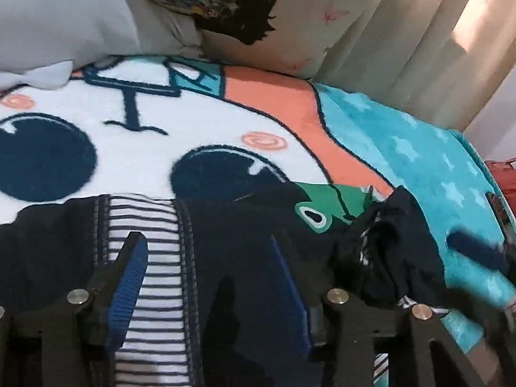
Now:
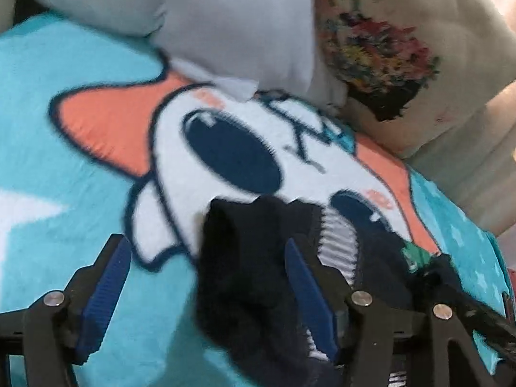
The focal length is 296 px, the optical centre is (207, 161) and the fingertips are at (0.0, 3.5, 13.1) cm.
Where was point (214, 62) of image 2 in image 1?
[14, 61]
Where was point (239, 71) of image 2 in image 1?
[43, 58]
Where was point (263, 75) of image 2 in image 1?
[71, 50]
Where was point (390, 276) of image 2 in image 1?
[276, 252]
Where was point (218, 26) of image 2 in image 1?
out of view
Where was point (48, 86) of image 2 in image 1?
out of view
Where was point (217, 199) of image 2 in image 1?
out of view
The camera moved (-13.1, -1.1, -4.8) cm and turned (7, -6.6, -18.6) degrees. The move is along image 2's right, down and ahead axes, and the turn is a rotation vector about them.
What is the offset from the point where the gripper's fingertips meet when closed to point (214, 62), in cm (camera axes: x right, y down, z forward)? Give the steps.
In image 1: (14, 61)
Lens distortion: too large to triangulate
Depth by eye ≈ 31.0 cm
Right of the camera ≈ 0.8 cm
Down from the camera ≈ -10.7 cm
Offset = (right, down, depth) - fingertips = (0.8, -10.7, 31.0) - (0.0, 3.5, 13.1) = (0.8, -14.2, 17.9) cm
Between the fingers? no
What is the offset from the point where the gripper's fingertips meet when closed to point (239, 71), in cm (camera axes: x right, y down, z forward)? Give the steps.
In image 1: (43, 58)
Lens distortion: too large to triangulate
Depth by eye ≈ 31.9 cm
Right of the camera ≈ 3.5 cm
Down from the camera ≈ -10.0 cm
Offset = (right, down, depth) - fingertips = (3.5, -10.0, 31.9) - (0.0, 3.5, 13.1) = (3.5, -13.5, 18.8) cm
Between the fingers? no
